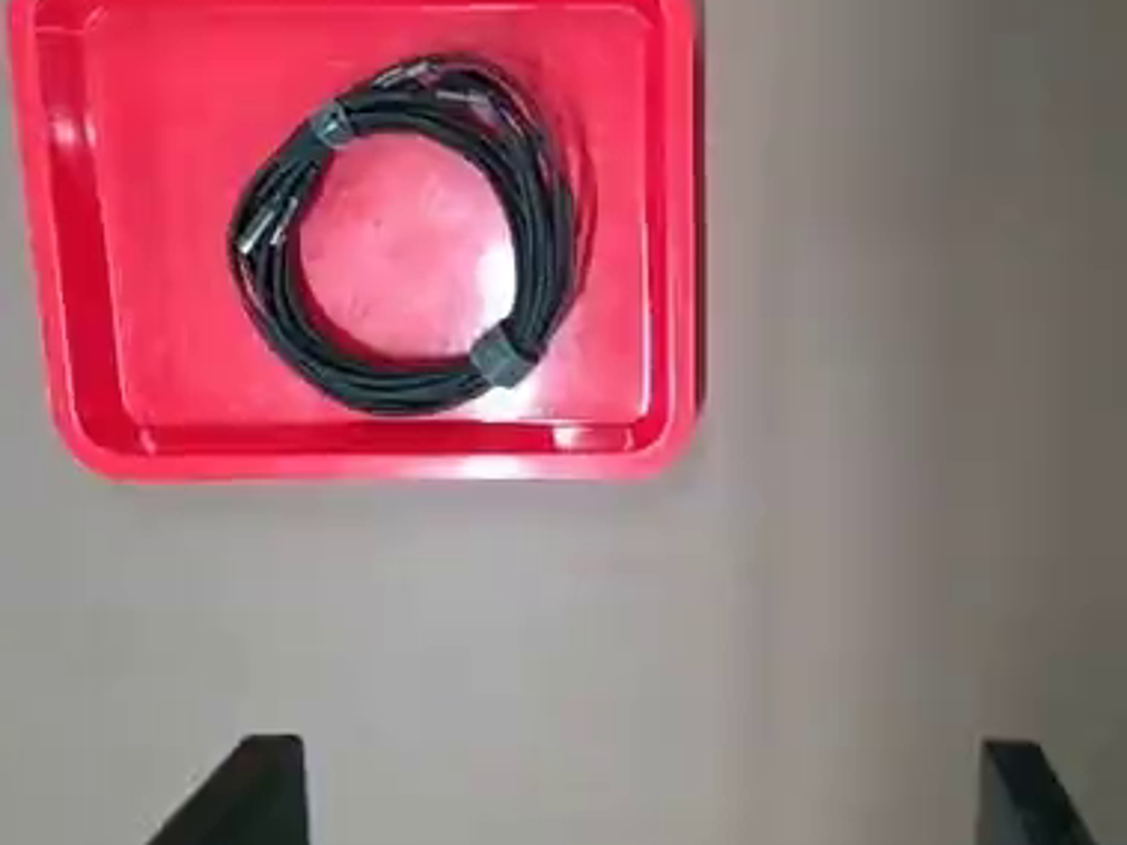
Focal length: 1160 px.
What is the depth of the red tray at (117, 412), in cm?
57.7
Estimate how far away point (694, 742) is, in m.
0.659
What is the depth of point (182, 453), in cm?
60.0
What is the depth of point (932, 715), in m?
0.657
